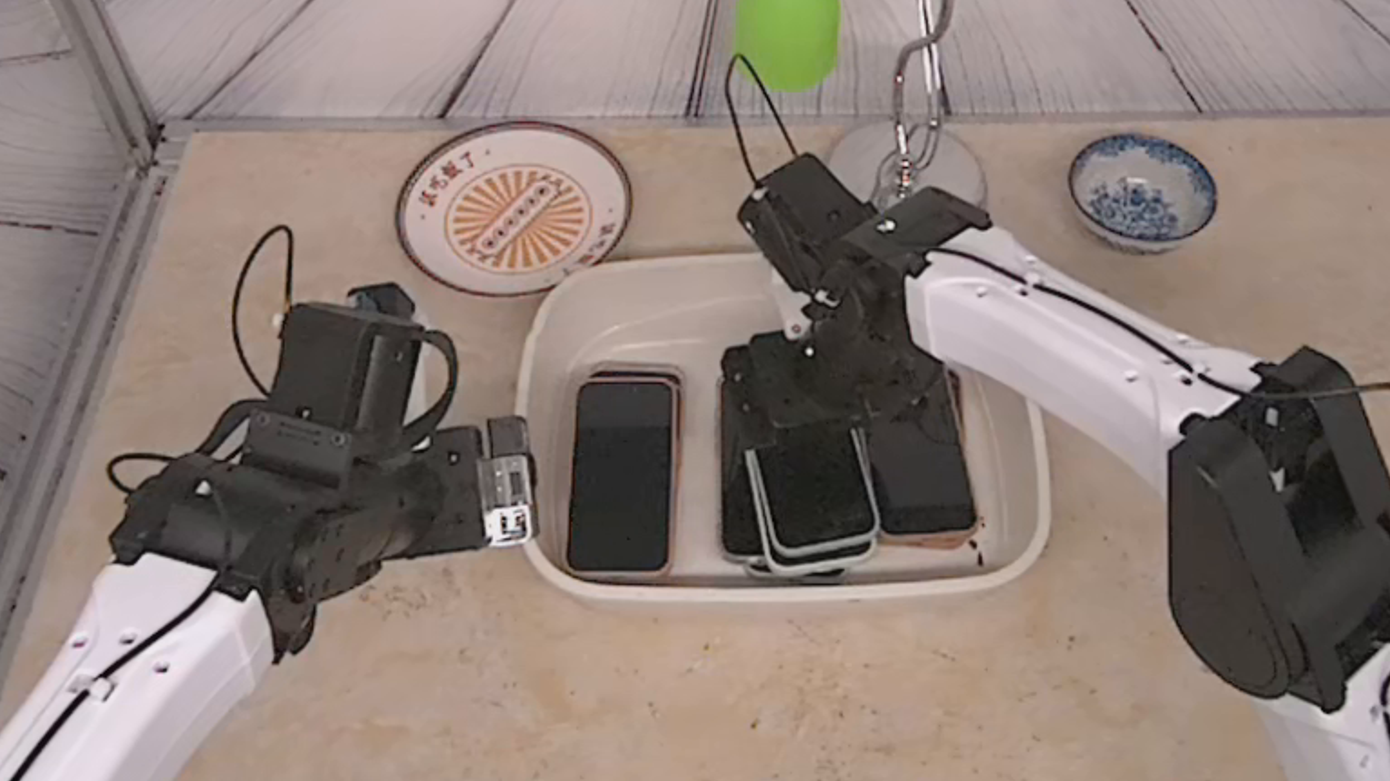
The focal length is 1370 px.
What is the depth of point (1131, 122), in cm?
125.7
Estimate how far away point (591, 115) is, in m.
1.276
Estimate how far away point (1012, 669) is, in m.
0.910
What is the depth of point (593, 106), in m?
1.264
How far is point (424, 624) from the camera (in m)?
0.938
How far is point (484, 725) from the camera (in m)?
0.894
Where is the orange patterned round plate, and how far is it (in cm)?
(506, 209), 117.6 cm
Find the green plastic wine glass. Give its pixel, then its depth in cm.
(785, 37), 99.7 cm
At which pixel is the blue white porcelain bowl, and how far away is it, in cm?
(1139, 192), 116.8 cm
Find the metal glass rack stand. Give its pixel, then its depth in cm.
(901, 149), 116.0 cm
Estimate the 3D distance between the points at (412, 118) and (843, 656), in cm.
64.2
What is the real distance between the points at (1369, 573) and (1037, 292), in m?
0.187
